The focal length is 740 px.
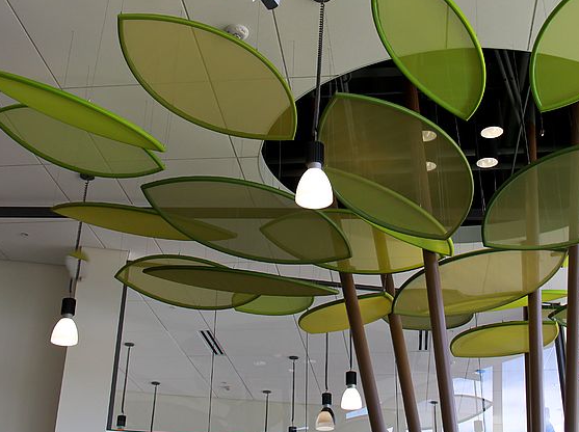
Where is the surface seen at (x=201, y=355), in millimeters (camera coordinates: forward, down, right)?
(8046, 1500, -943)

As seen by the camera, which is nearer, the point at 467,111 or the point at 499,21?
the point at 467,111

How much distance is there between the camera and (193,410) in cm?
768

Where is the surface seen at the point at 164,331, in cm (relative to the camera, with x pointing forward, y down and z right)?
(804, 124, -133)

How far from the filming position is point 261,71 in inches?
117

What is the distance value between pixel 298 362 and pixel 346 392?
0.79 metres

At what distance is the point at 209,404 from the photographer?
7.74 m

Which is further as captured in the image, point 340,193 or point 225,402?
point 225,402

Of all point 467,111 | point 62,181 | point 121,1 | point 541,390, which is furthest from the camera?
point 62,181

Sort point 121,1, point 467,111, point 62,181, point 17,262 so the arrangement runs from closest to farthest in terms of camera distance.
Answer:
point 467,111 → point 121,1 → point 62,181 → point 17,262

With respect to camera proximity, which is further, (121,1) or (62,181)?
(62,181)

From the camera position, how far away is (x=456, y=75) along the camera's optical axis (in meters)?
3.01

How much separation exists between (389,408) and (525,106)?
397 cm

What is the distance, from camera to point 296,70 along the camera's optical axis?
16.5ft

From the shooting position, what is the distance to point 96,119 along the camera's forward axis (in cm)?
320

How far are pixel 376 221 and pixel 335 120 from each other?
55cm

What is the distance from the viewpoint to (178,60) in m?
3.00

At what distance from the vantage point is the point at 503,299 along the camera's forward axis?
4.24m

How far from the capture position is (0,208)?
23.3 ft

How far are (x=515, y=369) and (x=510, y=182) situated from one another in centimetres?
611

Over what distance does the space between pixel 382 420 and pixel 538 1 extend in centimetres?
261

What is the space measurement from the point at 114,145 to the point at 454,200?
1.66 meters

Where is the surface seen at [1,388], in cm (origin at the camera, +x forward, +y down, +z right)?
(788, 179, -297)
